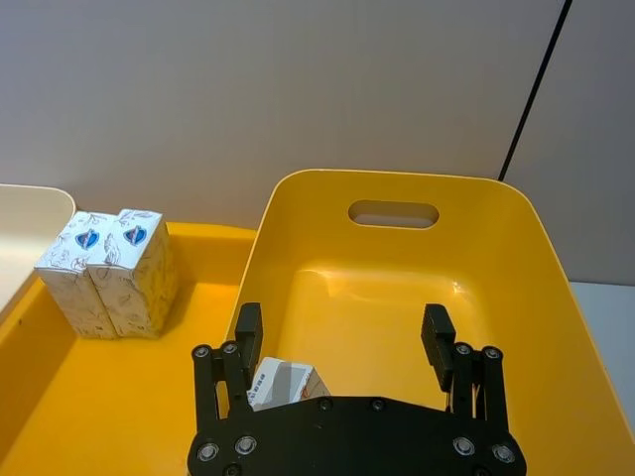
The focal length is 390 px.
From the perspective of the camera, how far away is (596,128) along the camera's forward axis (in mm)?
278

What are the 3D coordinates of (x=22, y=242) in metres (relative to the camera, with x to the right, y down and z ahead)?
(-0.322, 0.005, 0.418)

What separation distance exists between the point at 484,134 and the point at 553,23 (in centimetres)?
8.0

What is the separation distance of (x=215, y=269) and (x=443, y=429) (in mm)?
293

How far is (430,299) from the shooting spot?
1.245 feet

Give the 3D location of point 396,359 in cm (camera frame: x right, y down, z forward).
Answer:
(6.7, 10.6, 34.0)

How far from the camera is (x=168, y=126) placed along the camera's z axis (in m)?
0.316

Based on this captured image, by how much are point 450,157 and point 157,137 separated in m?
0.242

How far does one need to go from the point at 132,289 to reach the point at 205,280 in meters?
0.098

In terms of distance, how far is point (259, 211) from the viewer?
37.4 cm

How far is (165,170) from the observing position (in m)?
0.349

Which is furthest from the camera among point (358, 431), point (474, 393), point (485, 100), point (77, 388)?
point (77, 388)

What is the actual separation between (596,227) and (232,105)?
329 mm

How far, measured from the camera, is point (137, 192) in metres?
0.373

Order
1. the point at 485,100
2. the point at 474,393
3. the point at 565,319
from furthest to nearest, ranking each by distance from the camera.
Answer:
the point at 485,100 → the point at 565,319 → the point at 474,393

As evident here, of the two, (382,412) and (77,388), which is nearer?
(382,412)

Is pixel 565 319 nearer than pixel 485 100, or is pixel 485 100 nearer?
pixel 565 319

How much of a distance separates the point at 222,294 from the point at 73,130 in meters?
0.193

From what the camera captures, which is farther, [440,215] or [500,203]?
[440,215]

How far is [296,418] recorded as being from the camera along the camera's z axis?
0.115 m

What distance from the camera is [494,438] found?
0.113 metres

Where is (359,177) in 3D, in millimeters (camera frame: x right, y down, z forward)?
(34, -51, 329)

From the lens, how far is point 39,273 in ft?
0.904
